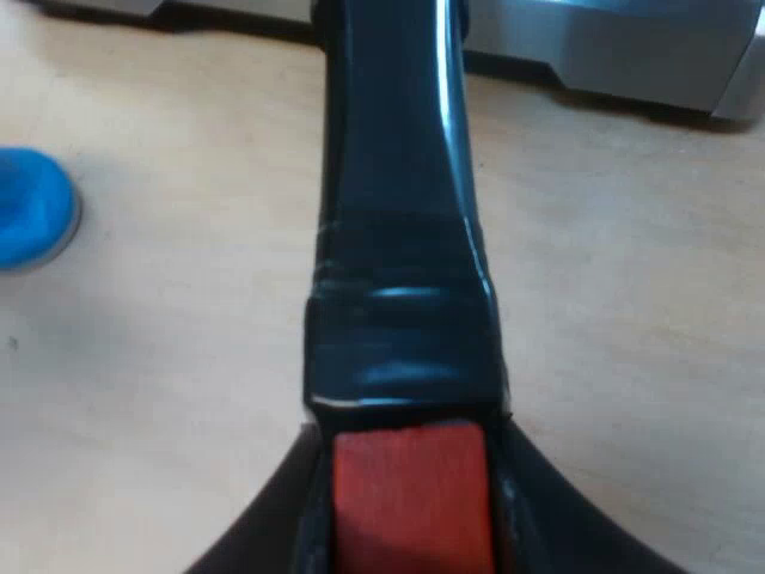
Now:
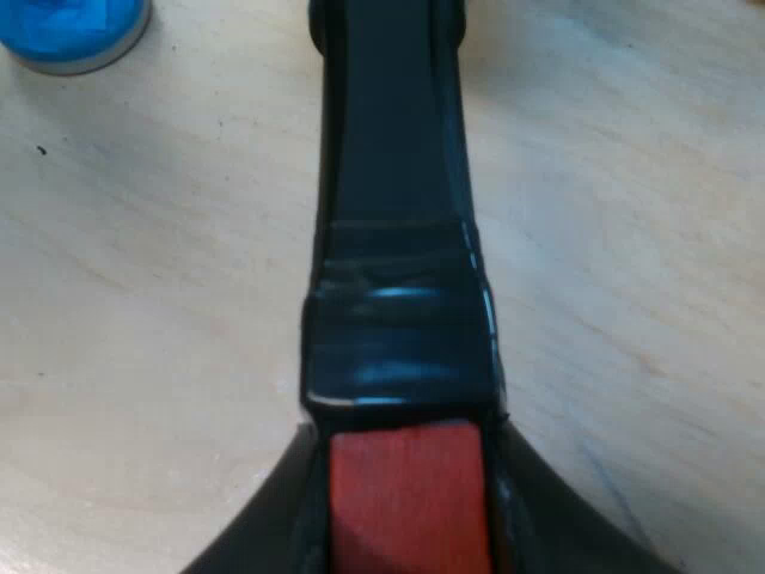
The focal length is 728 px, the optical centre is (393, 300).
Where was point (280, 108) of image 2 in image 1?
[206, 267]
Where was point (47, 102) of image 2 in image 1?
[8, 297]
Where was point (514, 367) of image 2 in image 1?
hidden
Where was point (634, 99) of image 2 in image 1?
[487, 212]
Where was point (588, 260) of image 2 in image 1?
hidden
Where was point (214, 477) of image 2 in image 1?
out of view
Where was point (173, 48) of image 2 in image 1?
[107, 231]
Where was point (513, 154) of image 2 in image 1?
hidden
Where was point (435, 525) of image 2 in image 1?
moved
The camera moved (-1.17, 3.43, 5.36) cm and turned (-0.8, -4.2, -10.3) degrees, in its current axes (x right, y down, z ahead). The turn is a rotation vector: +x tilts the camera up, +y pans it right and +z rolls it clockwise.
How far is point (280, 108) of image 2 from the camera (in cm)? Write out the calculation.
In image 1: (206, 267)
Lens distortion: small
Without the rotation = (206, 267) rotated by (0.8, 4.2, 10.3) degrees = (271, 230)
Disparity in y = 230 - 108 = 122 px
Pixels from centre = 230 - 300 = -70 px
Depth = (focal length * move down - pixels from centre * move ahead) / disparity = (728 * 3.43 - (-70) * 5.36) / 122 = (2497.04 - (-375.2)) / 122 = 2872.24 / 122 = 23.5 cm
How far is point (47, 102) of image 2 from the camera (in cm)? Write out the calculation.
In image 1: (8, 297)
Lens distortion: small
Without the rotation = (8, 297) rotated by (0.8, 4.2, 10.3) degrees = (81, 225)
Disparity in y = 225 - 102 = 123 px
Pixels from centre = 225 - 300 = -75 px
Depth = (focal length * move down - pixels from centre * move ahead) / disparity = (728 * 3.43 - (-75) * 5.36) / 123 = (2497.04 - (-402)) / 123 = 2899.04 / 123 = 23.6 cm
